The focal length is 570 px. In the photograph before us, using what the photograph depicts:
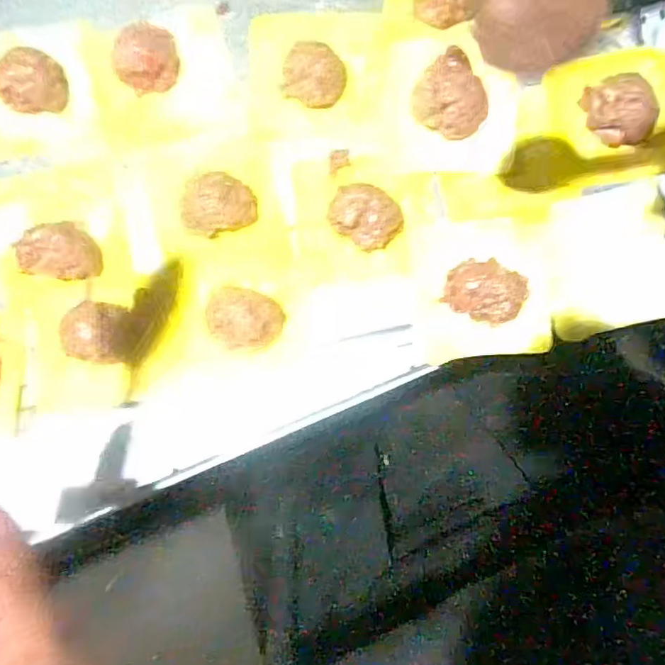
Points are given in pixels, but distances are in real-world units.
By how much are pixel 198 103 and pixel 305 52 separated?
69mm

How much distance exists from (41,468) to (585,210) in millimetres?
329

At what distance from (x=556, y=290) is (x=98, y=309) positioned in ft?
0.804

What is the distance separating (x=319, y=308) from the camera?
1.075ft

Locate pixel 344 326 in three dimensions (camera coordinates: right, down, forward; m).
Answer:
(0.008, -0.002, 0.328)

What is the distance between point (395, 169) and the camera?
1.100ft

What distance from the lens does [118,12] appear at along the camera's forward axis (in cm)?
37.6

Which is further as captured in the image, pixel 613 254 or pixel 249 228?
pixel 249 228

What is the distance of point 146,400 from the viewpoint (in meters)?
0.328

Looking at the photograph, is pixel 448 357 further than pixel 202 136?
No

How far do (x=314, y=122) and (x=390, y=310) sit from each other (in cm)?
11.5

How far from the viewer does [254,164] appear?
1.142 ft

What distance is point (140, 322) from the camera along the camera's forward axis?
33.0 cm

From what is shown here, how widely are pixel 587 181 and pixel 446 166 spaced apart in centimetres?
7.8

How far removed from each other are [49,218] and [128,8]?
131mm

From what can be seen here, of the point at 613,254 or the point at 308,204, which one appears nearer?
the point at 613,254

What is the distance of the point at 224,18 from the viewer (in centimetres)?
36.9

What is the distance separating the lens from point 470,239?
320 mm

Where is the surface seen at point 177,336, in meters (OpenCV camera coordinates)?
(-0.084, 0.004, 0.330)

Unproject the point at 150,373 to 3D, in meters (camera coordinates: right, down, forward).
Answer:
(-0.099, 0.025, 0.329)

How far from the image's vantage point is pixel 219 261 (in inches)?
13.10
